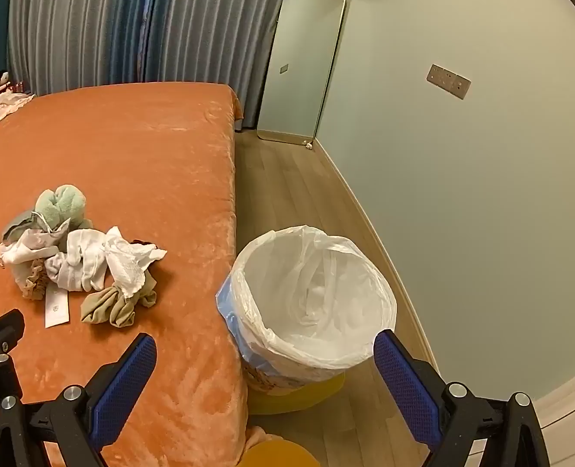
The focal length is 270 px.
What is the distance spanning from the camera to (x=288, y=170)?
5.836 ft

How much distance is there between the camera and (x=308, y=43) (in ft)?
5.618

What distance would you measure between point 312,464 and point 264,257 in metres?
0.330

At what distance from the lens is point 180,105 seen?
97.0 centimetres

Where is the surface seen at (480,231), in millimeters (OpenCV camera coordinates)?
(669, -26, 752)

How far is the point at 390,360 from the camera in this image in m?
0.095

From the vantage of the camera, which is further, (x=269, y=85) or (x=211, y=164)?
(x=269, y=85)

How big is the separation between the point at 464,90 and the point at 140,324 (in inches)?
48.22

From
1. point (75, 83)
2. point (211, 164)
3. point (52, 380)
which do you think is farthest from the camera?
point (75, 83)

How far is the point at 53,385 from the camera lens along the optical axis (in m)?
0.191

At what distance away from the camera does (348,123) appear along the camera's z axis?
5.503ft

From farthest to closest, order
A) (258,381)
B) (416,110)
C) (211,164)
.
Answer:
1. (416,110)
2. (211,164)
3. (258,381)

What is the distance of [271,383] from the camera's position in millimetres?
401

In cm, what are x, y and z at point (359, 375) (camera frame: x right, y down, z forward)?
(26.3, 49.4, 82.8)

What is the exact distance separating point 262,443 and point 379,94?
5.270 ft

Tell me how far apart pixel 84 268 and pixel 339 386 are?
1.857 feet

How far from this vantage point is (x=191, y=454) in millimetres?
202

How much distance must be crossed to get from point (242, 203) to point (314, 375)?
3.716 ft

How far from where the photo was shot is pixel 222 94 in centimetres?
121.9

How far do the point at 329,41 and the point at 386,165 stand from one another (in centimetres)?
126.5

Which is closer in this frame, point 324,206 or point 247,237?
point 247,237

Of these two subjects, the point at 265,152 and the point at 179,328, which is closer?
the point at 179,328

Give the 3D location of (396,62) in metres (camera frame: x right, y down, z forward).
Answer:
(0.599, -0.934, 1.149)
